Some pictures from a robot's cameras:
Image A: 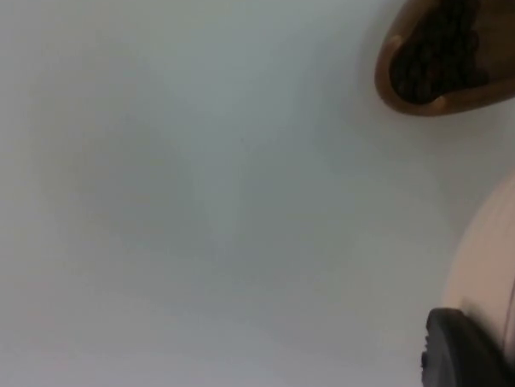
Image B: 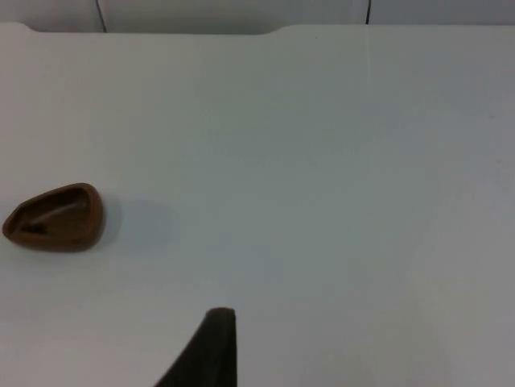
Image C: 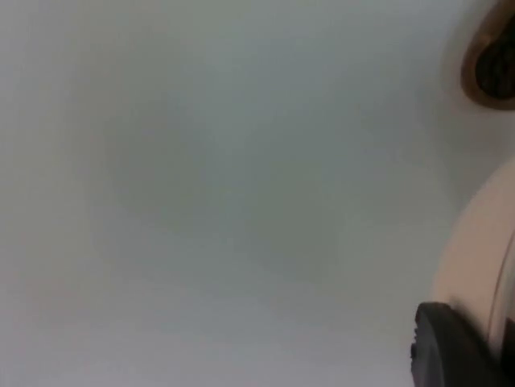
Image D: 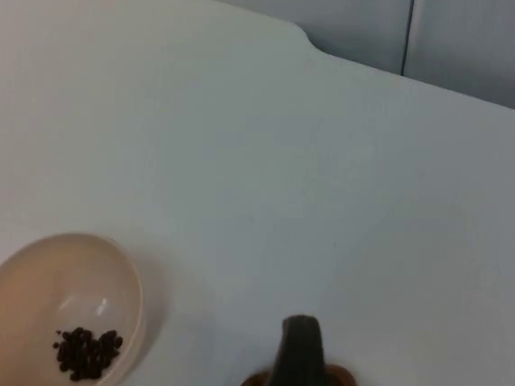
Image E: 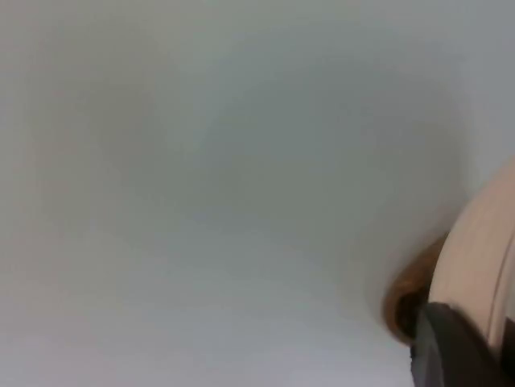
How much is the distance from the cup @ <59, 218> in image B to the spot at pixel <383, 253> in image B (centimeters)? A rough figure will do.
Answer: roughly 32 centimetres
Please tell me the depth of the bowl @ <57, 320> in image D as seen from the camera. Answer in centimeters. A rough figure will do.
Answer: roughly 51 centimetres
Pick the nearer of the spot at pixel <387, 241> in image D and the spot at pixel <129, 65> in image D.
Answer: the spot at pixel <387, 241> in image D
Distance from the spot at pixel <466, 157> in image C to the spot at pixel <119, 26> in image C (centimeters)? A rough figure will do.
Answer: roughly 20 centimetres
